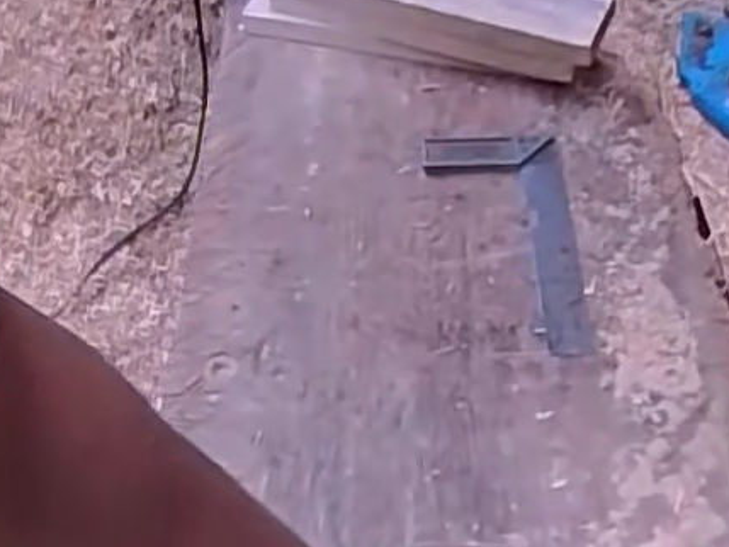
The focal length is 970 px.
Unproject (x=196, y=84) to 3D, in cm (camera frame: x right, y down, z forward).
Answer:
(-24.5, -27.6, 139.7)

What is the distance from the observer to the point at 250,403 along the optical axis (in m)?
0.598

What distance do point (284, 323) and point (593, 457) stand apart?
20.2 centimetres

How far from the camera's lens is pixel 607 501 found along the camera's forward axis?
53.6cm

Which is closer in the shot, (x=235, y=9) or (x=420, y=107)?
(x=420, y=107)

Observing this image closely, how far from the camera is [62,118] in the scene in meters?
1.471

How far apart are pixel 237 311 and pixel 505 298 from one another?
0.566ft

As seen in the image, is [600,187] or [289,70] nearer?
[600,187]

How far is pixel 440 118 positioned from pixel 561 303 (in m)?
0.185

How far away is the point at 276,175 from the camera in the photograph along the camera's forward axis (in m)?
0.703

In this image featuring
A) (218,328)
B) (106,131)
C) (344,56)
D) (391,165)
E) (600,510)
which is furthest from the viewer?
(106,131)

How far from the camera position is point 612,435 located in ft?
1.843

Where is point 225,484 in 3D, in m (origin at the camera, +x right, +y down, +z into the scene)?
(-0.044, 0.066, 0.311)

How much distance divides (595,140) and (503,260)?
5.36 inches

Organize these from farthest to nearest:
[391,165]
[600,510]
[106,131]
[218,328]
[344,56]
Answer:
1. [106,131]
2. [344,56]
3. [391,165]
4. [218,328]
5. [600,510]

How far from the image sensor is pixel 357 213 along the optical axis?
0.681 m

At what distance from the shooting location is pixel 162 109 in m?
1.419

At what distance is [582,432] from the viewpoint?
0.563m

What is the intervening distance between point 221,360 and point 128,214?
903mm

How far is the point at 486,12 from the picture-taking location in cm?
70.1

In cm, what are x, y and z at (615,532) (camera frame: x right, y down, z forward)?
(13.1, 13.5, 52.5)

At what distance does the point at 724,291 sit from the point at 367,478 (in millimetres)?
268
